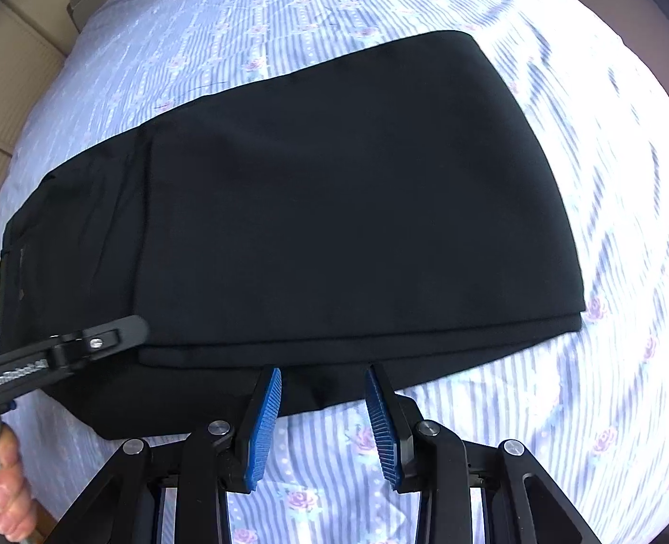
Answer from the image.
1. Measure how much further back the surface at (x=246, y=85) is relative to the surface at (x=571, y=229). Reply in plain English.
The surface at (x=246, y=85) sits 0.067 meters further back.
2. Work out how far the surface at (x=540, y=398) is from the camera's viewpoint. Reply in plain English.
Roughly 0.125 meters.
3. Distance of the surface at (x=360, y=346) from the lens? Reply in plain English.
Close to 0.149 meters.
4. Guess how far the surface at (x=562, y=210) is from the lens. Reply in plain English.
It's about 0.143 meters away.
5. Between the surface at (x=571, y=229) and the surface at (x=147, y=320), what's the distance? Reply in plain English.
About 0.282 meters apart.
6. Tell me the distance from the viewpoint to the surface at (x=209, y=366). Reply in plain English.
That's 0.157 meters.
